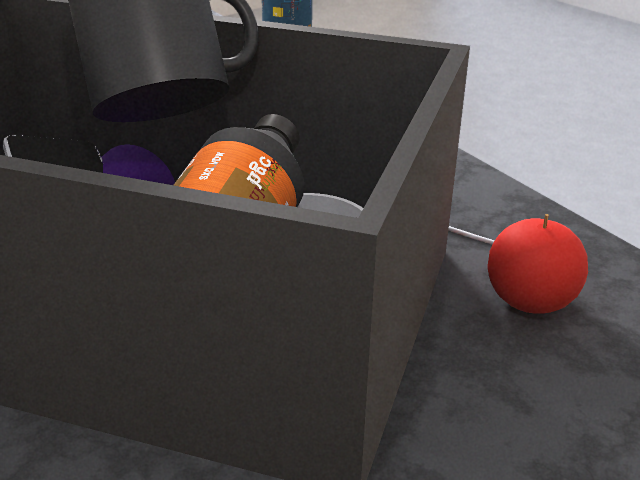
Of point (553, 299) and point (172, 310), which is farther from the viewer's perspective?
point (553, 299)

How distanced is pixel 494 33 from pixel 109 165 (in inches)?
128.12

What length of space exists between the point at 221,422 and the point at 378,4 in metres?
3.723

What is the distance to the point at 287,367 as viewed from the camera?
1.373 ft

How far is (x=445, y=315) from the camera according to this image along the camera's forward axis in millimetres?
593

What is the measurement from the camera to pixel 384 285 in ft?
1.327

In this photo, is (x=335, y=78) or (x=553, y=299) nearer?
(x=553, y=299)

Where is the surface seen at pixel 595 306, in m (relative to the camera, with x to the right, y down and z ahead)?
(0.201, 0.048, 0.605)

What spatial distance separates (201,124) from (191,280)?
27.5 cm

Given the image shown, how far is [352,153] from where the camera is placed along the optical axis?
629 mm

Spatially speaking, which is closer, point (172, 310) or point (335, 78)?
point (172, 310)

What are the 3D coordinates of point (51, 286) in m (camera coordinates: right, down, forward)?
(-0.143, 0.025, 0.441)

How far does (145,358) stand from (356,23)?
342.9 centimetres

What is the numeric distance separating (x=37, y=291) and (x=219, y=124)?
9.79 inches

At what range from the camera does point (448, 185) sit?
596 millimetres

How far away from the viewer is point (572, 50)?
345.9 cm

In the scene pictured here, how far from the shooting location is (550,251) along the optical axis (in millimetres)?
559

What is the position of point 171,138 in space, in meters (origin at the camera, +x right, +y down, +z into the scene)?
(-0.120, -0.082, 0.673)

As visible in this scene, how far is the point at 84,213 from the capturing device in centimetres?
40.7

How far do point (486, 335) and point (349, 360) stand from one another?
0.199 metres

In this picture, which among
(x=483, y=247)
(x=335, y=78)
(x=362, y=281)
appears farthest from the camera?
(x=483, y=247)

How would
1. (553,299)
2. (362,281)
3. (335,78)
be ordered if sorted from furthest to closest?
(335,78) → (553,299) → (362,281)

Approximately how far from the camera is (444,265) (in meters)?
0.647
